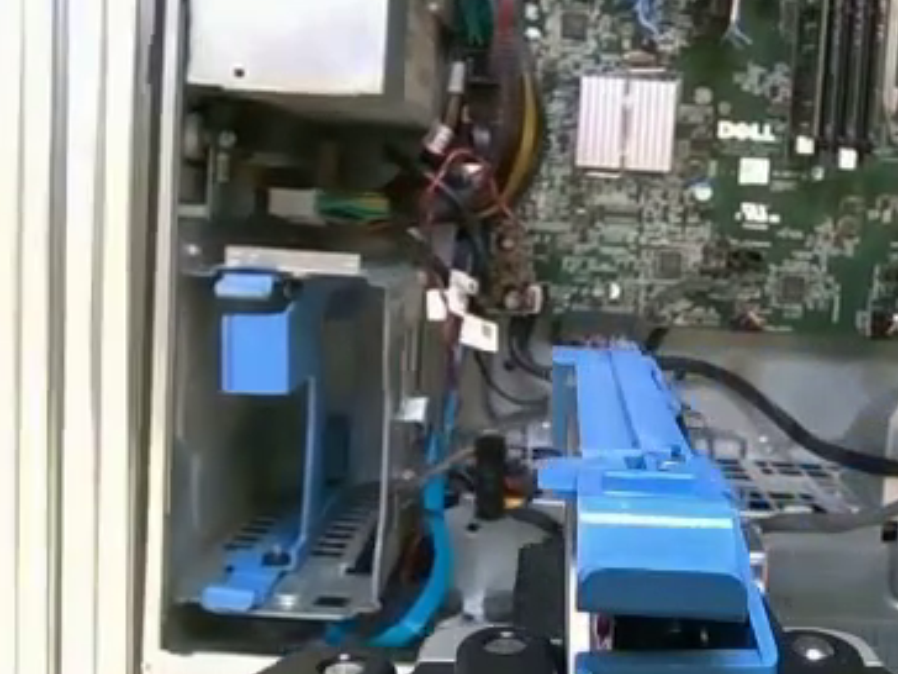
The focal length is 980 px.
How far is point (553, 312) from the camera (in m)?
0.462
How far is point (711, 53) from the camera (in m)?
0.451
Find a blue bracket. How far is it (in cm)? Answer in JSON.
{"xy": [659, 541], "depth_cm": 11.5}
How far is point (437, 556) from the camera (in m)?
0.338
